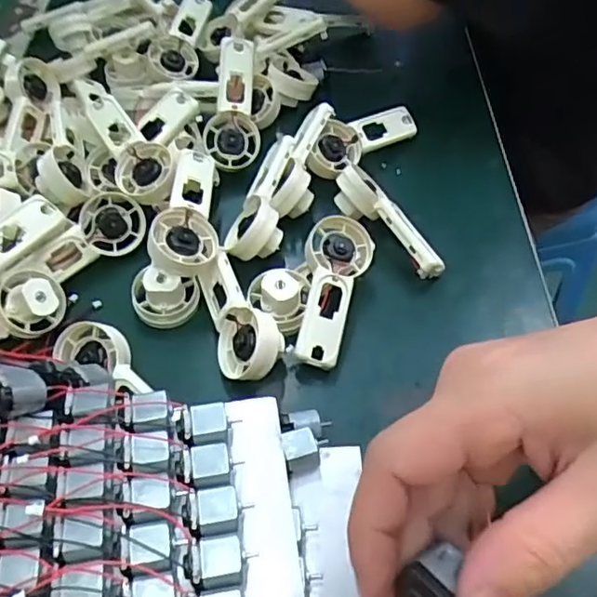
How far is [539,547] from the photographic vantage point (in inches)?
6.56

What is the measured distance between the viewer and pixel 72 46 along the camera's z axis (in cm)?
50.6

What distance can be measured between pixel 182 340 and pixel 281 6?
0.299m

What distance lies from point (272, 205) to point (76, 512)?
8.50 inches

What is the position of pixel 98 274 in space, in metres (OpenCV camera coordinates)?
(-0.127, -0.015, 0.375)

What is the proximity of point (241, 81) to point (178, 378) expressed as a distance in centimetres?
22.0

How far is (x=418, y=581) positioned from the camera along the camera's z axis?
0.173 m

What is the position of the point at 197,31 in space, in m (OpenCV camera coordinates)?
(-0.083, -0.219, 0.484)

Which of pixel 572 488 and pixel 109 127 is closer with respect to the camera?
pixel 572 488

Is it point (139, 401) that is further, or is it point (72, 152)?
point (72, 152)

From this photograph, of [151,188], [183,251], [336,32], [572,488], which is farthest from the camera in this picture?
[336,32]

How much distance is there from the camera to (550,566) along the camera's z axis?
0.165 metres

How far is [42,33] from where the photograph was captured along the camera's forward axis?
515 millimetres

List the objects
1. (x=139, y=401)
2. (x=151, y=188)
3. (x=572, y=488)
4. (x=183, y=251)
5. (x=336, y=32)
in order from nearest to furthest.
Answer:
(x=572, y=488) → (x=139, y=401) → (x=183, y=251) → (x=151, y=188) → (x=336, y=32)

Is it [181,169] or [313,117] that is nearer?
[181,169]

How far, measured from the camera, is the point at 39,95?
44.0cm

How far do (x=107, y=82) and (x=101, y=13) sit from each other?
6.9 cm

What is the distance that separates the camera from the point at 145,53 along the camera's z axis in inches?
18.99

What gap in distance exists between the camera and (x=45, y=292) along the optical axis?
33.6 centimetres

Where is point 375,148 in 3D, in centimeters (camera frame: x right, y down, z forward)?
(5.5, -10.8, 42.3)

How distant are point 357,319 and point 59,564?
20.5 centimetres

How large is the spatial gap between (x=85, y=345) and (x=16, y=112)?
8.22 inches

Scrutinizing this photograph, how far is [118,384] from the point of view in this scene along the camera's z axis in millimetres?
307
